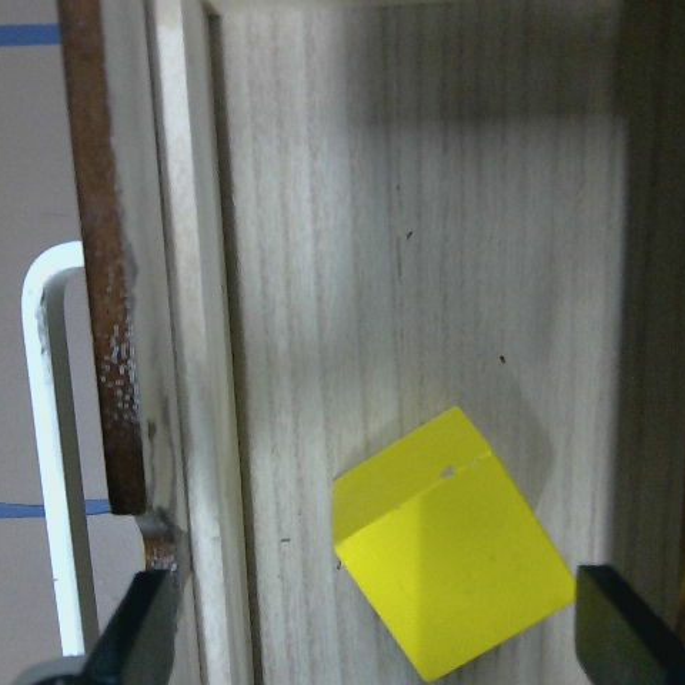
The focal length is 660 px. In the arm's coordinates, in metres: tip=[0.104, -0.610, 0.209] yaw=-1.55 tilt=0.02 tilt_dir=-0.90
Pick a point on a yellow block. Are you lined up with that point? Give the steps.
Yellow block: at (438, 538)
Spot straight below the gripper: (359, 530)
Offset right in the image ≈ 0.022 m
Offset up in the image ≈ -0.001 m
Image right, in the arm's axes = (cos(yaw), sin(yaw)) = (cos(-1.55), sin(-1.55)) = (0.021, -1.000)
Image up, in the arm's axes = (-sin(yaw), cos(yaw)) = (1.000, 0.021)
Move = offset right × image right + offset up × image up = 0.022 × (0.021, -1.000) + (-0.001) × (1.000, 0.021) = (-0.001, -0.022) m
New position = tip + move = (0.104, -0.610) + (-0.001, -0.022) = (0.103, -0.632) m
Distance to move = √((-0.001)² + (-0.022)²) = 0.022 m
Lined up (within 0.02 m)? 0.022 ≥ 0.02, so no
